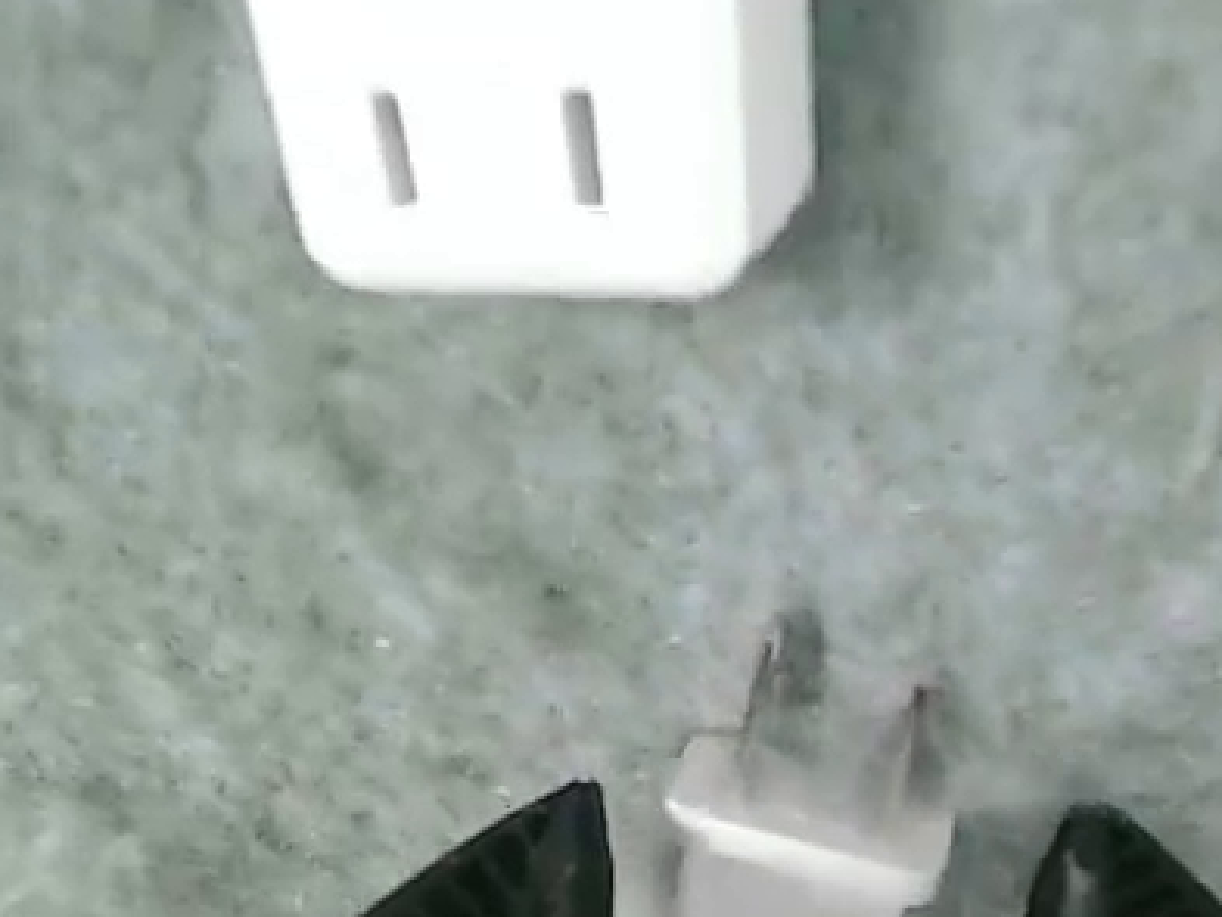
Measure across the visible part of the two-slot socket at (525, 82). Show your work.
Actual span ≈ 3.4 cm
Endpoints: (265, 82), (813, 82)
Span in the image = 813 - 265 = 548 px
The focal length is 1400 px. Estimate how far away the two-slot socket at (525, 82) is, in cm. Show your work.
Distance from the camera = focal length · actual span / span in the image = 1400 · 3.4 / 548 = 8.7 cm
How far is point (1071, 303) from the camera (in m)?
0.10
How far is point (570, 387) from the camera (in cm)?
11.3
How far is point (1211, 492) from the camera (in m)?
0.10
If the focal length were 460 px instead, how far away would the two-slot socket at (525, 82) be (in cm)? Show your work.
Distance from the camera = focal length · actual span / span in the image = 460 · 3.4 / 548 = 2.9 cm
